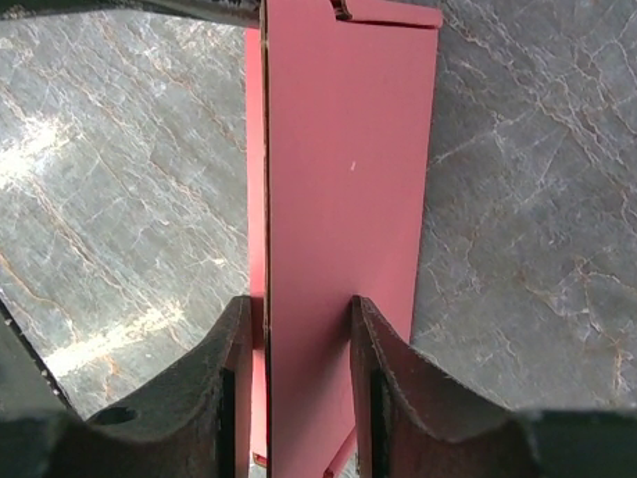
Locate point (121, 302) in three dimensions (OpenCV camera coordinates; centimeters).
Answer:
(-9.2, 3.0, 25.1)

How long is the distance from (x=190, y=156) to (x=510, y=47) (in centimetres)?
12.4

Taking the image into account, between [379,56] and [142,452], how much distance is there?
0.364 ft

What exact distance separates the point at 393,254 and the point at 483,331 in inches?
2.56

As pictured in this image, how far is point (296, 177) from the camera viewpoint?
0.106 m

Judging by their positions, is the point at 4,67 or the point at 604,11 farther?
the point at 4,67

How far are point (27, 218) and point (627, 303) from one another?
0.834ft

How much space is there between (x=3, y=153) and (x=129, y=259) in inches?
2.91

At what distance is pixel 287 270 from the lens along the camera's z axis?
0.364 ft

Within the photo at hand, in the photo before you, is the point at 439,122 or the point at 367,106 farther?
the point at 439,122

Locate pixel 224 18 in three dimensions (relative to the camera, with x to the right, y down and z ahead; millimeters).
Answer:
(-16, -37, 90)

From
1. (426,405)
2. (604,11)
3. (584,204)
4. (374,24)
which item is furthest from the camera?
(584,204)

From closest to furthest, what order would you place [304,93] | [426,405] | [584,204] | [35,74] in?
[426,405] → [304,93] → [584,204] → [35,74]

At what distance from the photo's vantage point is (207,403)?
3.11 inches

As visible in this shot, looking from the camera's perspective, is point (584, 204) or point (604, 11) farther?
point (584, 204)

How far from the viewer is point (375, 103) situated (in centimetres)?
13.5

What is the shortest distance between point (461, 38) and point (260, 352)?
0.400 feet

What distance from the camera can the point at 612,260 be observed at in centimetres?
19.0

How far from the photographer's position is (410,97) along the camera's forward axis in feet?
0.519

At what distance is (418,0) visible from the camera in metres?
0.178

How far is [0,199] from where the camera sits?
249 mm

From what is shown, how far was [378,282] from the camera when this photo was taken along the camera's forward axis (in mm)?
163

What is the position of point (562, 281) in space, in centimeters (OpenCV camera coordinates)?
(8.9, 1.5, 19.7)
